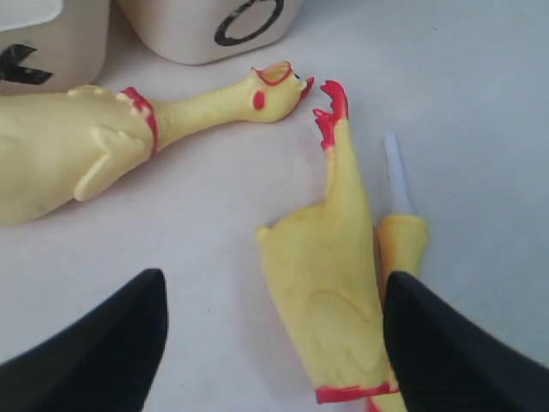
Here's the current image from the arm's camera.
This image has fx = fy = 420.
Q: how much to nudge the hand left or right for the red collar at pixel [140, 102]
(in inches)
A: left 3.5
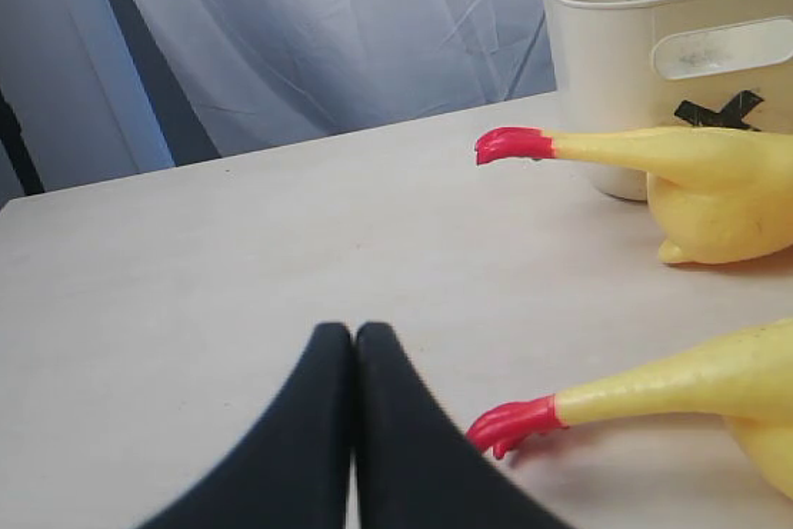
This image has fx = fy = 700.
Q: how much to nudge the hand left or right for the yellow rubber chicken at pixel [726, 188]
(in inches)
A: right 7.9
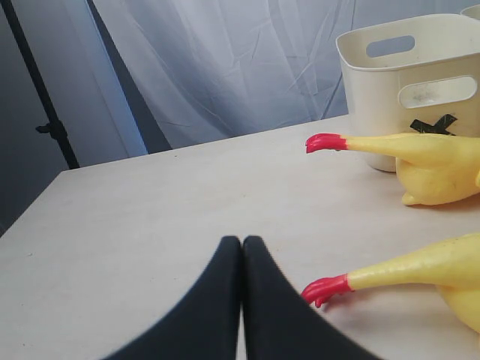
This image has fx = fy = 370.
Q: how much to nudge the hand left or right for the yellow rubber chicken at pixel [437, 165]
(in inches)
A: right 7.9
